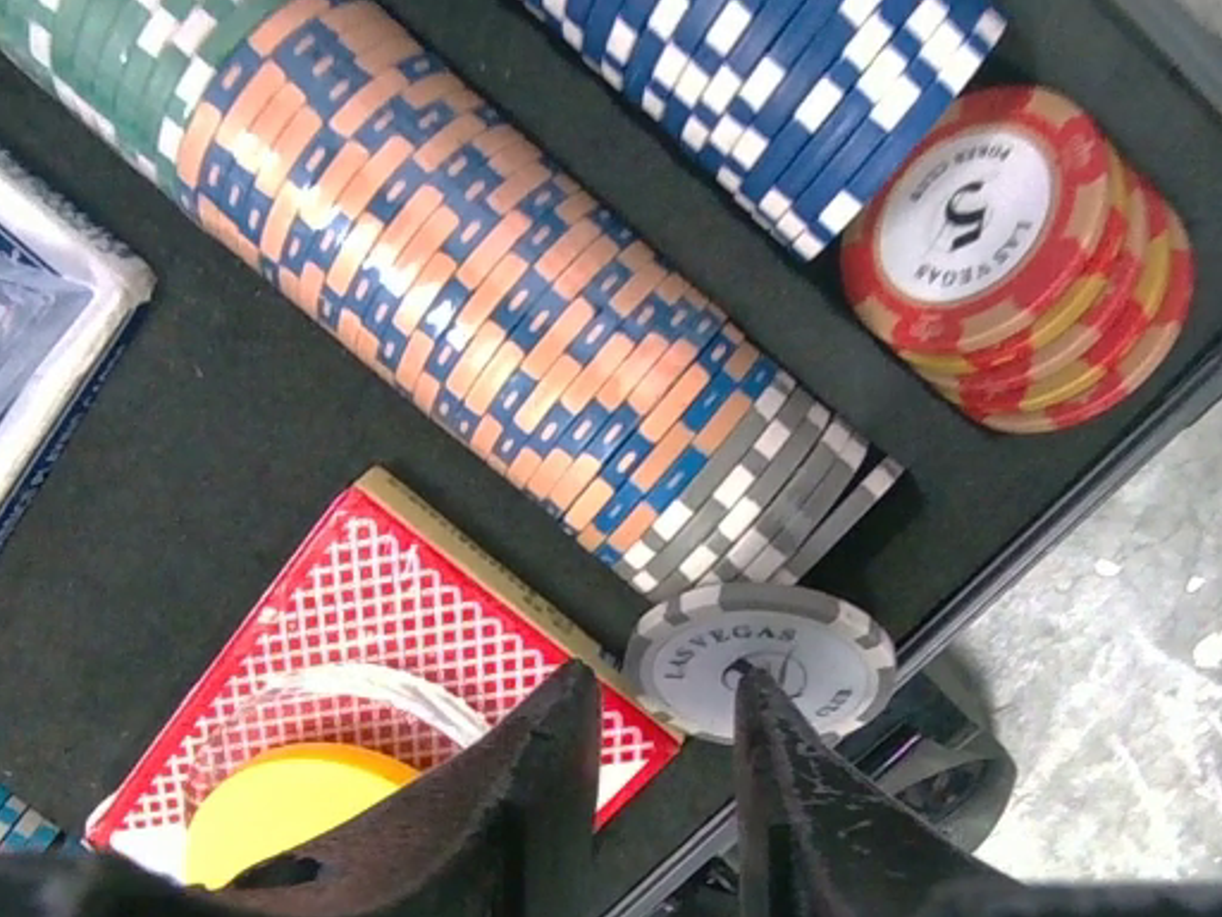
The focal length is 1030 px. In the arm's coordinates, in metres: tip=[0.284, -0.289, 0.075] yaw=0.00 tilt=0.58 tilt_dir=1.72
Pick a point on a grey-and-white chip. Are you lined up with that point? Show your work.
Grey-and-white chip: pixel (786, 648)
Spot straight below the gripper: (667, 677)
Gap right in the image ≈ 0.017 m
Gap up in the image ≈ 0.006 m
Image right, in the arm's axes = (cos(yaw), sin(yaw)) = (cos(0.00), sin(0.00)) = (1.000, 0.000)
Image up, in the arm's axes = (-sin(yaw), cos(yaw)) = (0.000, 1.000)
Move = gap right * image right + gap up * image up = 0.017 * (1.000, 0.000) + 0.006 * (0.000, 1.000) = (0.017, 0.006) m
Target = tip + move = (0.284, -0.289) + (0.017, 0.006) = (0.301, -0.283) m
Distance to move = sqrt(0.017^2 + 0.006^2) = 0.018 m
Lined up (within 0.02 m)? 0.018 < 0.02, so yes
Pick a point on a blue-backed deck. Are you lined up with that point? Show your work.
Blue-backed deck: pixel (10, 268)
Spot straight below the gripper: (667, 677)
Gap right in the image ≈ -0.095 m
Gap up in the image ≈ 0.057 m
Image right, in the arm's axes = (cos(yaw), sin(yaw)) = (cos(0.00), sin(0.00)) = (1.000, 0.000)
Image up, in the arm's axes = (-sin(yaw), cos(yaw)) = (0.000, 1.000)
Move = gap right * image right + gap up * image up = -0.095 * (1.000, 0.000) + 0.057 * (0.000, 1.000) = (-0.095, 0.057) m
Target = tip + move = (0.284, -0.289) + (-0.095, 0.057) = (0.189, -0.232) m
Distance to move = sqrt((-0.095)^2 + 0.057^2) = 0.111 m
Lined up (within 0.02 m)? 0.111 >= 0.02, so no
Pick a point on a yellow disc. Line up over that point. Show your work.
Yellow disc: pixel (285, 805)
Spot straight below the gripper: (667, 677)
Gap right in the image ≈ -0.057 m
Gap up in the image ≈ -0.020 m
Image right, in the arm's axes = (cos(yaw), sin(yaw)) = (cos(0.00), sin(0.00)) = (1.000, 0.000)
Image up, in the arm's axes = (-sin(yaw), cos(yaw)) = (0.000, 1.000)
Move = gap right * image right + gap up * image up = -0.057 * (1.000, 0.000) + (-0.020) * (0.000, 1.000) = (-0.057, -0.020) m
Target = tip + move = (0.284, -0.289) + (-0.057, -0.020) = (0.227, -0.309) m
Distance to move = sqrt((-0.057)^2 + (-0.020)^2) = 0.060 m
Lined up before the move (within 0.02 m)? 0.060 >= 0.02, so no
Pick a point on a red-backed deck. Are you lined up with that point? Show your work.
Red-backed deck: pixel (392, 602)
Spot straight below the gripper: (667, 677)
Gap right in the image ≈ -0.044 m
Gap up in the image ≈ 0.007 m
Image right, in the arm's axes = (cos(yaw), sin(yaw)) = (cos(0.00), sin(0.00)) = (1.000, 0.000)
Image up, in the arm's axes = (-sin(yaw), cos(yaw)) = (0.000, 1.000)
Move = gap right * image right + gap up * image up = -0.044 * (1.000, 0.000) + 0.007 * (0.000, 1.000) = (-0.044, 0.007) m
Target = tip + move = (0.284, -0.289) + (-0.044, 0.007) = (0.240, -0.282) m
Distance to move = sqrt((-0.044)^2 + 0.007^2) = 0.045 m
Lined up (within 0.02 m)? 0.045 >= 0.02, so no
